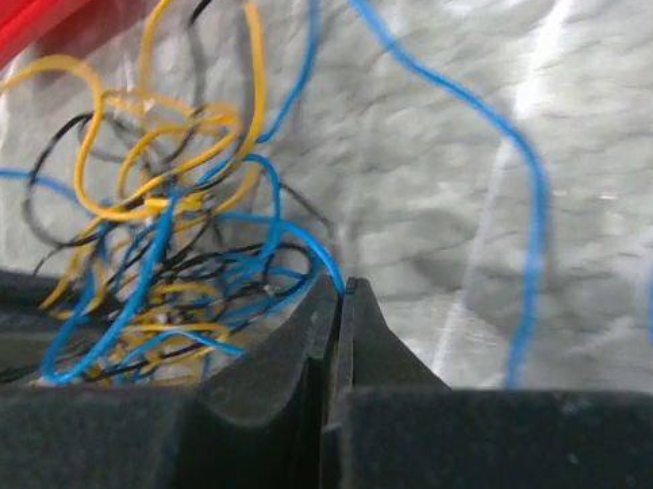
The spot at [92, 20] and the spot at [215, 107]: distance in cm? Use a full sentence.
The spot at [92, 20] and the spot at [215, 107] are 7.8 centimetres apart.
Measure how much further back the spot at [442, 183] is relative to the spot at [561, 396]. [cm] Use a full sentence.
From the camera, the spot at [442, 183] is more distant than the spot at [561, 396] by 11.6 centimetres.
Could you check which is nearer to the camera, the spot at [31, 100] or the spot at [335, 68]? Use a full sentence.
Between the spot at [31, 100] and the spot at [335, 68], the one more in the foreground is the spot at [335, 68].
